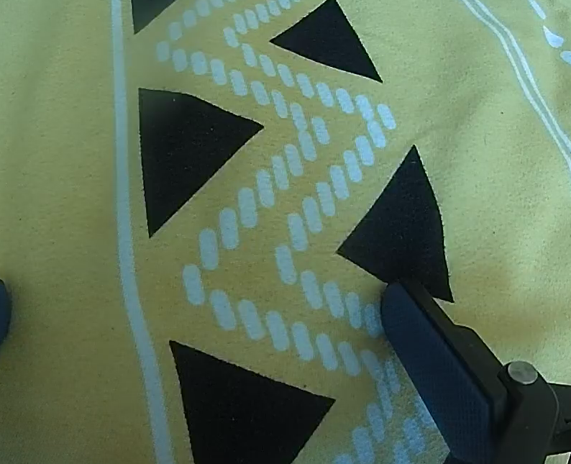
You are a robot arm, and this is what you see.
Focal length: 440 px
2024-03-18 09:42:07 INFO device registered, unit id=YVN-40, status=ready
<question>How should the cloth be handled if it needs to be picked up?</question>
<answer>Pinch a fold and lift gently.</answer>
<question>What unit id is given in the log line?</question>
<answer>YVN-40</answer>
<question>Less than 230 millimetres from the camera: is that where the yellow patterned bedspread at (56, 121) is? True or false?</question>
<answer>true</answer>
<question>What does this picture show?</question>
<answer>It shows a yellow cloth printed with black triangles and pale blue dashed zigzags and lines, with a dark gripper finger at the lower right.</answer>
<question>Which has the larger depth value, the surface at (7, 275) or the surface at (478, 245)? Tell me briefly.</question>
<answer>It would be the surface at (478, 245).</answer>
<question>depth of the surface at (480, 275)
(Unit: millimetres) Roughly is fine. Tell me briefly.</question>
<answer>Estimated at 111 millimetres.</answer>
